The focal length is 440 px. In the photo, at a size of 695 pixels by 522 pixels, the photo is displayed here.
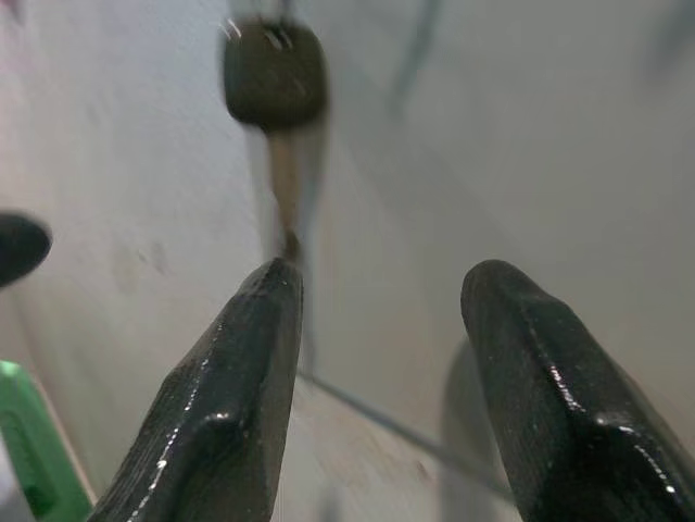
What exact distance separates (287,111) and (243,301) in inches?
3.45

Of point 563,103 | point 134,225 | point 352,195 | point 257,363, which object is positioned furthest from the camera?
point 134,225

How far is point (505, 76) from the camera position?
0.326 feet

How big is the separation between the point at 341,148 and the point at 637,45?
8.4cm

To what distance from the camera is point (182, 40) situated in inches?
8.80

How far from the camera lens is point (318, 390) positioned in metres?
0.20

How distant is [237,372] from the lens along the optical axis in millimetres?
63

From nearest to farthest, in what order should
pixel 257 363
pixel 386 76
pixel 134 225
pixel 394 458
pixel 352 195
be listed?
1. pixel 257 363
2. pixel 386 76
3. pixel 352 195
4. pixel 394 458
5. pixel 134 225

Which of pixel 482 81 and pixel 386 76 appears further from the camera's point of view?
pixel 386 76

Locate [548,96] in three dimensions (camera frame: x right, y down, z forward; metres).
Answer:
(0.043, -0.034, 0.094)

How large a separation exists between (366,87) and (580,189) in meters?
0.07

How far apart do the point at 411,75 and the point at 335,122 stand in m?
0.03

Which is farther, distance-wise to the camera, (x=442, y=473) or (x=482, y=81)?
(x=442, y=473)

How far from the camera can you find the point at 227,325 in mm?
70

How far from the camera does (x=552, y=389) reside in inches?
2.43

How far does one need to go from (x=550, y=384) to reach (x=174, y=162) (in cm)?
26.1

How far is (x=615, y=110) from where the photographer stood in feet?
0.28

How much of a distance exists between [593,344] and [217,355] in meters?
0.06

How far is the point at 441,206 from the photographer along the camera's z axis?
12.1 cm

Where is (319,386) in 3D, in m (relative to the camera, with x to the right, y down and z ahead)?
(-0.013, 0.060, 0.202)

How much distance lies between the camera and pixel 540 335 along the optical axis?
6.9 centimetres

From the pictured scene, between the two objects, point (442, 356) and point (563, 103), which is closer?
point (563, 103)

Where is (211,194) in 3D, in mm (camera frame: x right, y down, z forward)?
(-76, -34, 244)
